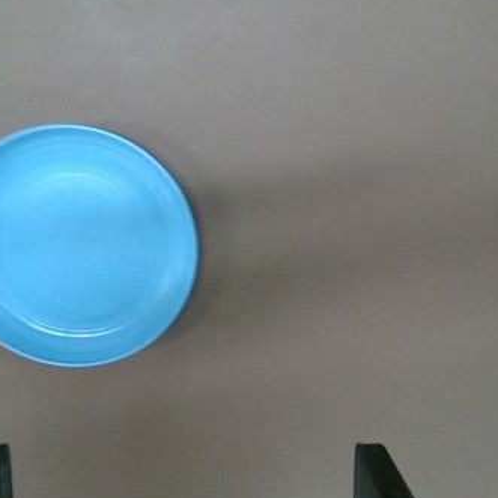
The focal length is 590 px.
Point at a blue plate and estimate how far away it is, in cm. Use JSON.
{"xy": [71, 252], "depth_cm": 47.8}
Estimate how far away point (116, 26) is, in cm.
44.4
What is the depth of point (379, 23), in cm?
45.5
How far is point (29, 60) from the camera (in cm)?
44.7
